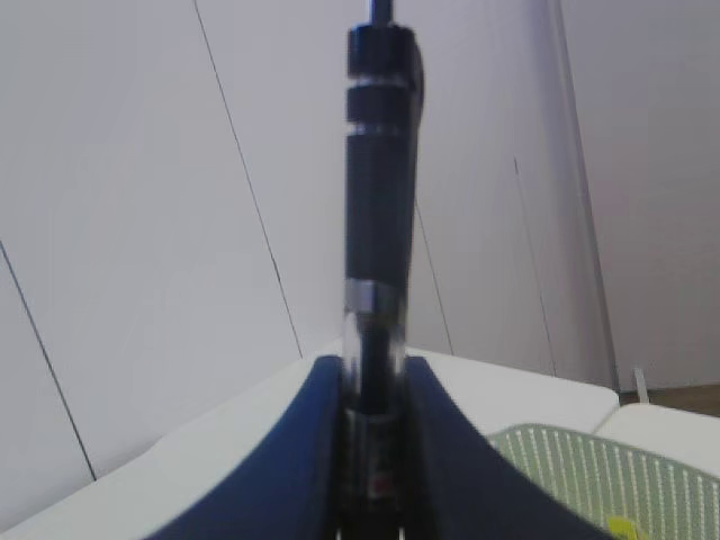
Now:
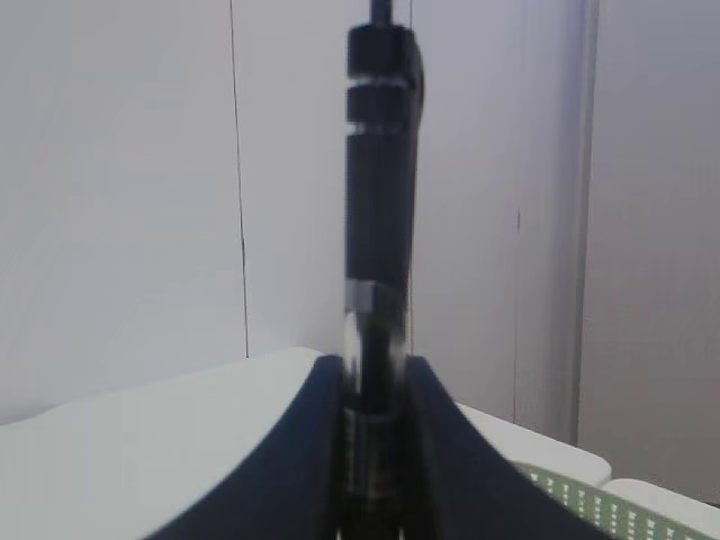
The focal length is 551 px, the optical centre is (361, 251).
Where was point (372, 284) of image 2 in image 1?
moved
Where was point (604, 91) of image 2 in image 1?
[573, 23]
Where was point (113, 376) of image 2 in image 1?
[197, 401]
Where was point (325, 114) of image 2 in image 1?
[317, 129]
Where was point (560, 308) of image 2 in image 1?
[574, 237]
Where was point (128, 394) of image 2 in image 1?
[214, 413]
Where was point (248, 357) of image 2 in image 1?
[301, 357]
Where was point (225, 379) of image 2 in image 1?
[289, 382]
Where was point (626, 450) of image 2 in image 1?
[660, 350]
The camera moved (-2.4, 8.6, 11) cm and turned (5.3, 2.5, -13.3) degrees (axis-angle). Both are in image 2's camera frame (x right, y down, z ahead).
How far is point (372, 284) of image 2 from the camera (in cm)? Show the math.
Same point in image 1: it moved, so can't triangulate
Depth ≈ 8.5 cm
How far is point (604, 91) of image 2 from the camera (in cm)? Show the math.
Same point in image 1: (573, 23)
Lens distortion: small
With the camera's turn undone = (573, 23) rotated by (-5.3, -2.5, 13.3) degrees = (579, 132)
Parallax in y = 132 − 91 = 41 px
Pixels from centre = 132 − 251 = -119 px
Depth = (focal length × move down − pixels from centre × move ahead) / parallax = (551 × 8.6 − (-119) × 11) / 41 = (4738.6 − (-1309)) / 41 = 6047.6 / 41 = 147.5 cm
